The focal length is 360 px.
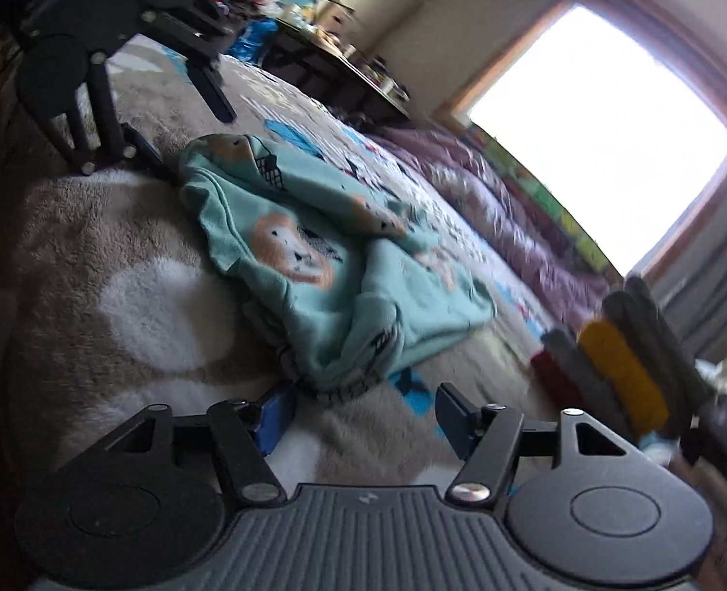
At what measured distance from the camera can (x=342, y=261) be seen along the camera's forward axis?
0.786 feet

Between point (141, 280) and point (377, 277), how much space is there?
0.139 meters

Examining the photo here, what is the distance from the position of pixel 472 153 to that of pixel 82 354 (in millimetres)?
1849

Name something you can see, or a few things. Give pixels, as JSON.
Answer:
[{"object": "dark cluttered table", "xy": [341, 76]}]

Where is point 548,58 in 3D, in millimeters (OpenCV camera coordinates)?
(1100, -1422, 1583)

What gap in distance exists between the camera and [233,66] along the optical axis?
588 millimetres

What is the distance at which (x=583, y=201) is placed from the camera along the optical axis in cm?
160.2

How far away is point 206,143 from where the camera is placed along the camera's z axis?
0.680 feet

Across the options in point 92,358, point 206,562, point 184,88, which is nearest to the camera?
point 206,562

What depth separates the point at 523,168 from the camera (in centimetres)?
164.9

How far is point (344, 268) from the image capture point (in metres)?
0.236

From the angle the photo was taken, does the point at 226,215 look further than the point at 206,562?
Yes

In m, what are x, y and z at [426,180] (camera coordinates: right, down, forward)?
(0.259, -0.477, 1.421)

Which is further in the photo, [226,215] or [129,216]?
[226,215]

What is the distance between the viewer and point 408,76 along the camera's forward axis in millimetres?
1953

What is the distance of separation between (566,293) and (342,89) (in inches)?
74.46

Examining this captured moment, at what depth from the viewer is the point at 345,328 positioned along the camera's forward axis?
0.155 metres

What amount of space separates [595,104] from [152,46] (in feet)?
6.882
